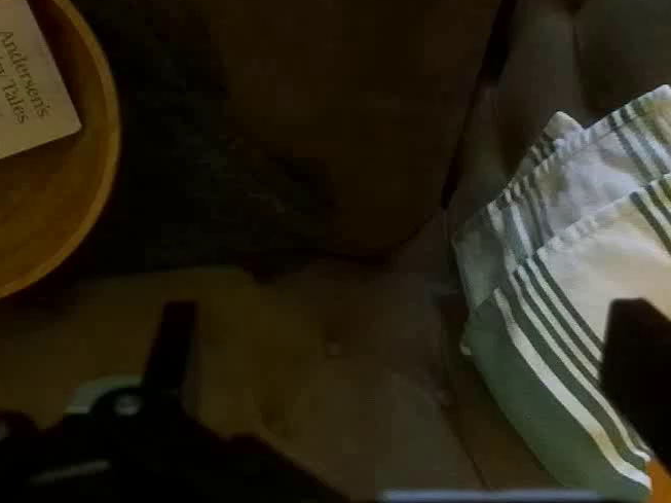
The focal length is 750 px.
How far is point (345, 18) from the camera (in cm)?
76.8
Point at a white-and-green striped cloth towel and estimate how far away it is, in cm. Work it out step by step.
Position in the image: (604, 227)
Opposite edges: (523, 437), (647, 94)
Span in the image = sqrt((647 - 523)**2 + (437 - 94)**2) = 365 px
Real span ~ 33.3 cm
Distance = focal length * real span / span in the image = 750 * 33.3 / 365 = 68.4 cm
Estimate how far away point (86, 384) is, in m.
0.718
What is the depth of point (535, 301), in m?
0.687
